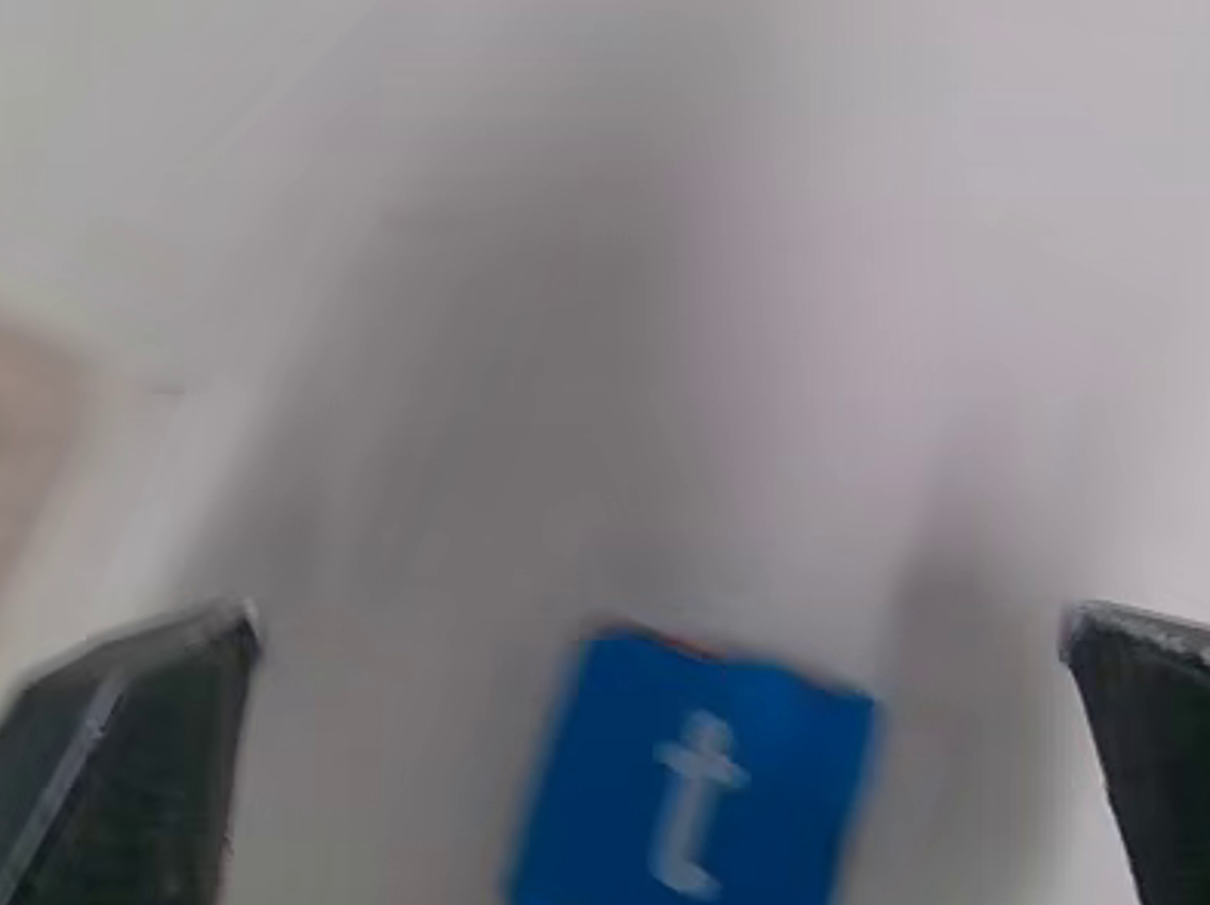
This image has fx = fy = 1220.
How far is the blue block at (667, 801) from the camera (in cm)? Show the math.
Physical size: about 2.9 cm
Edge pixels: (542, 766), (841, 851)
Size in pixels = sqrt((841 - 542)^2 + (851 - 766)^2) = 311 px
Distance from the camera = focal length * physical size / size in pixels = 1220 * 2.9 / 311 = 11.4 cm
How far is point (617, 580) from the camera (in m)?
0.133
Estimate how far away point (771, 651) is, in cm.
12.9
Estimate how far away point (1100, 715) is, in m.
0.097
